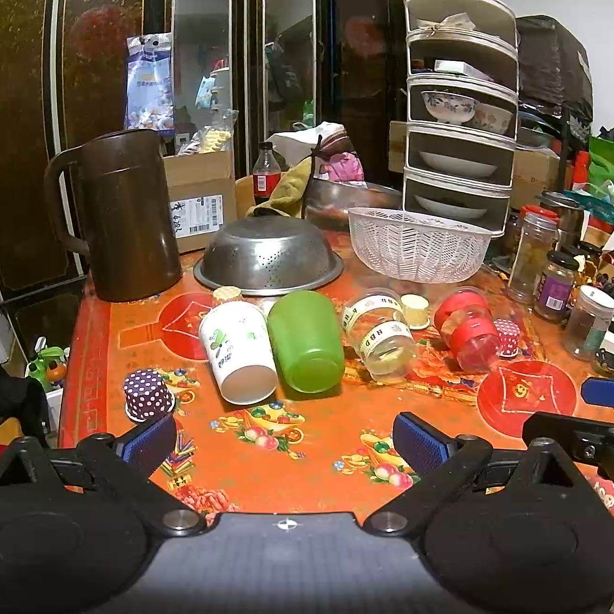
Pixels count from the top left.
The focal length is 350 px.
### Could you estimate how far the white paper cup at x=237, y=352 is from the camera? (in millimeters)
299 mm.

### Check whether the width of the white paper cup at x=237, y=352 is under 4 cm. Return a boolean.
False

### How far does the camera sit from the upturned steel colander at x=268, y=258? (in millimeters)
513 mm.

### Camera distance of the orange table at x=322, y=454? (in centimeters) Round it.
28 cm.

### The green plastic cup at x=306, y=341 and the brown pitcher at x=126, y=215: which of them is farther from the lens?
The brown pitcher.

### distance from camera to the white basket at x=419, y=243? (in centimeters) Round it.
43 cm.

